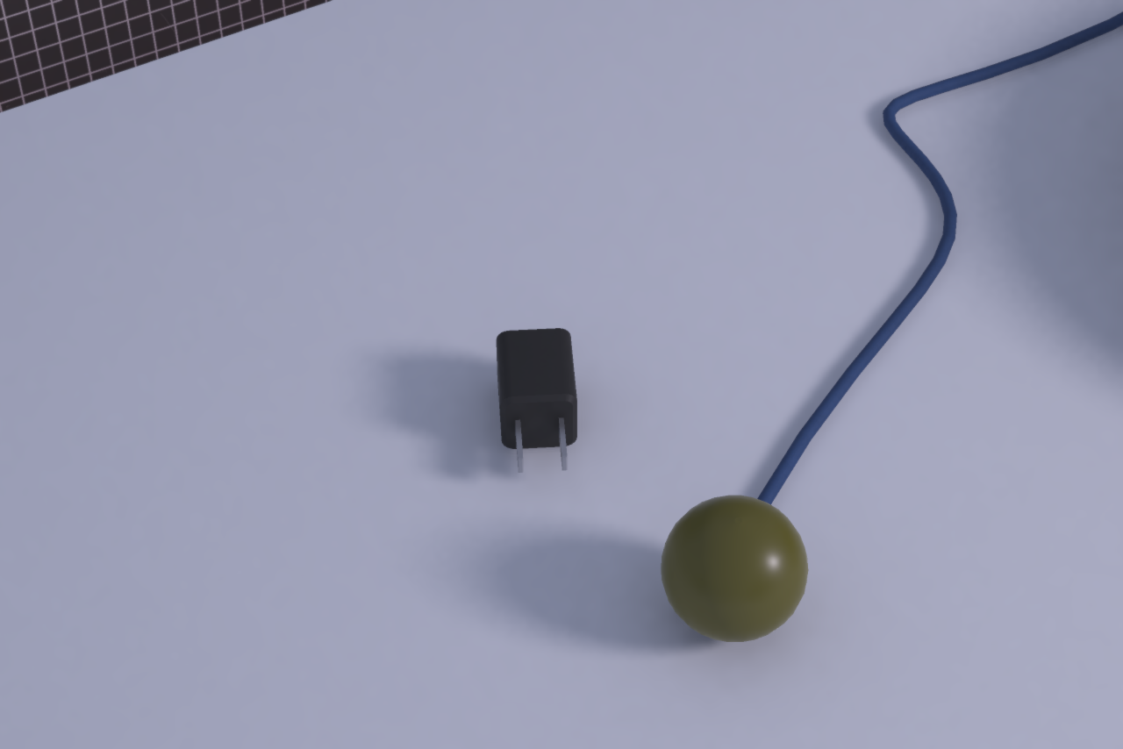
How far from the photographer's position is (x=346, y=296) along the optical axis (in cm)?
70.0

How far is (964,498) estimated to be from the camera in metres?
0.64

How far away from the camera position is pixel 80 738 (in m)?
0.58

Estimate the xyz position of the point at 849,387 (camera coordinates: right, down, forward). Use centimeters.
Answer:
(8.8, 0.4, 66.9)

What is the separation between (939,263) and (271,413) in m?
0.22

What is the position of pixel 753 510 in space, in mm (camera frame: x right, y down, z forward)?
(51, 36, 586)

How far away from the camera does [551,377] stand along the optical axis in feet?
2.11

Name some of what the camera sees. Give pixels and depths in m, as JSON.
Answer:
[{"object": "charger", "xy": [537, 390], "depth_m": 0.639}]

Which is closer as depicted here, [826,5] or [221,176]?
[221,176]

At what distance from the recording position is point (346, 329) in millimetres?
689

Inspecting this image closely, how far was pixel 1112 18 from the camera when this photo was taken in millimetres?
794

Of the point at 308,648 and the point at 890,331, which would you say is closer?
the point at 308,648

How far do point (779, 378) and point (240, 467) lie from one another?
16.6 centimetres

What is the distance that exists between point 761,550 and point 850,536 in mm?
60

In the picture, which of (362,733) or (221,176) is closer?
(362,733)

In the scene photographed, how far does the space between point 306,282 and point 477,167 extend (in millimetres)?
78

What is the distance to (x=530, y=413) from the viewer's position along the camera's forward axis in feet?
2.10

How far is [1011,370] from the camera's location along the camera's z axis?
677mm
